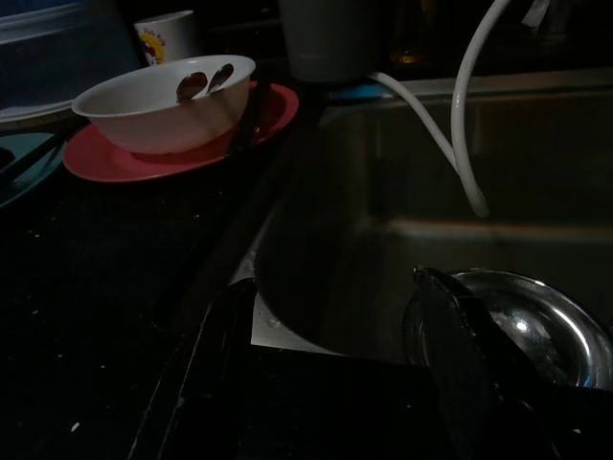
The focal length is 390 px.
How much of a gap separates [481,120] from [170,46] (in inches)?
15.57

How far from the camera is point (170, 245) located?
221 millimetres

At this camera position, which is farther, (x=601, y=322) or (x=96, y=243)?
(x=601, y=322)

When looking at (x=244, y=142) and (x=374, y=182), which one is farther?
(x=374, y=182)

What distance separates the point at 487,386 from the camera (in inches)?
2.49

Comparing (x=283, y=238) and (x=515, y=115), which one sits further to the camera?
(x=515, y=115)

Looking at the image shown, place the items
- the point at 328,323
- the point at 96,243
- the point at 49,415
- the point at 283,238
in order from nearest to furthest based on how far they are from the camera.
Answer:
the point at 49,415
the point at 96,243
the point at 283,238
the point at 328,323

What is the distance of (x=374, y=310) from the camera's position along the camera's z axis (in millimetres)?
410

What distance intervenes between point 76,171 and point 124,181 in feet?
0.14

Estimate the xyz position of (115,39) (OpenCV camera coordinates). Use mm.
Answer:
(-255, -243, 522)

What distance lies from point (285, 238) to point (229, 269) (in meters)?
0.07

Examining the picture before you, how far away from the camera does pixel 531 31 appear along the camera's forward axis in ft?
1.41

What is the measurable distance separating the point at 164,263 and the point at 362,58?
1.056 feet

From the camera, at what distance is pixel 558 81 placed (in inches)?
15.48

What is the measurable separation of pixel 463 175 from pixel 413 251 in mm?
173

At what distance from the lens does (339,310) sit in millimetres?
403

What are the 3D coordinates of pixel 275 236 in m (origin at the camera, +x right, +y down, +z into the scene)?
(-0.022, 0.010, 0.282)

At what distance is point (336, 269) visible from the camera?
1.419ft

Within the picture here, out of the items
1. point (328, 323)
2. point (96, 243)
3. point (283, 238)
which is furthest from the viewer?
point (328, 323)

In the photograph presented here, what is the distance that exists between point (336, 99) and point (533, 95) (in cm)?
20.5

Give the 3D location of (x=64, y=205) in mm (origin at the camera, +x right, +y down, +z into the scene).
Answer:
(-171, -11, 275)

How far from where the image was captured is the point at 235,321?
7.8 centimetres

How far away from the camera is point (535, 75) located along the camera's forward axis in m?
0.40
